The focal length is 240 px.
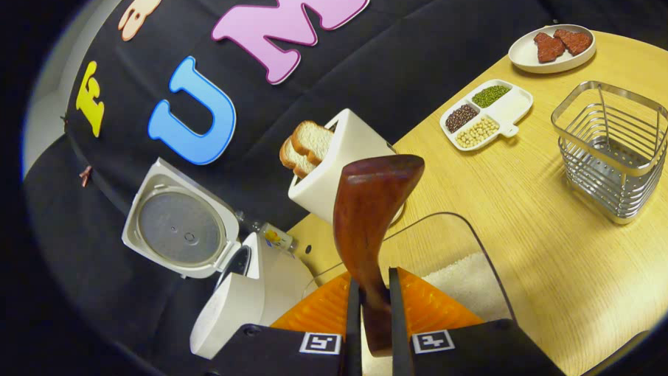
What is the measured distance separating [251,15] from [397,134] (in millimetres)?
578

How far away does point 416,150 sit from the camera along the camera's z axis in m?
0.456

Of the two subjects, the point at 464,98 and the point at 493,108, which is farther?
the point at 464,98

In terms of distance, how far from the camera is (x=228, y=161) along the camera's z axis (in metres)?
0.727

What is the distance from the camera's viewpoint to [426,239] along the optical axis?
0.303m

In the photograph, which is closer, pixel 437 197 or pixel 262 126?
pixel 437 197

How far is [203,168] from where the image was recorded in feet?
2.417

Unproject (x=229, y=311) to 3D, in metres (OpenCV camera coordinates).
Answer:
(-0.118, 0.152, 0.205)

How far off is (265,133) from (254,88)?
15.5cm

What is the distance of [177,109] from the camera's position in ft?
2.026

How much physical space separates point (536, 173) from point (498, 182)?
56 millimetres

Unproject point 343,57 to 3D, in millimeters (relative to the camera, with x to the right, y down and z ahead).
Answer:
(13, -372, 521)

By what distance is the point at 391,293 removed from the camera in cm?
11.0

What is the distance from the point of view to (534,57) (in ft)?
0.861

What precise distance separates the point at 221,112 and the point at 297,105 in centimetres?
24.2

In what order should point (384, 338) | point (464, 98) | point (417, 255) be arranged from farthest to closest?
1. point (464, 98)
2. point (417, 255)
3. point (384, 338)

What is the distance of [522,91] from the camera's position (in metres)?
0.260

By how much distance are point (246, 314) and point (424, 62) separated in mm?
684

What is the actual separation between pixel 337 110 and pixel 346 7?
0.325 meters

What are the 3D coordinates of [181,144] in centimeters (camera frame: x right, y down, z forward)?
(-53.3, -15.0, 68.2)

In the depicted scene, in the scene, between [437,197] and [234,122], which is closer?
[437,197]

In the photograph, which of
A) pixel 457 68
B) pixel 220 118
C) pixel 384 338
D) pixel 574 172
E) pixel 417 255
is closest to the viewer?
pixel 384 338

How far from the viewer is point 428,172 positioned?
386 millimetres
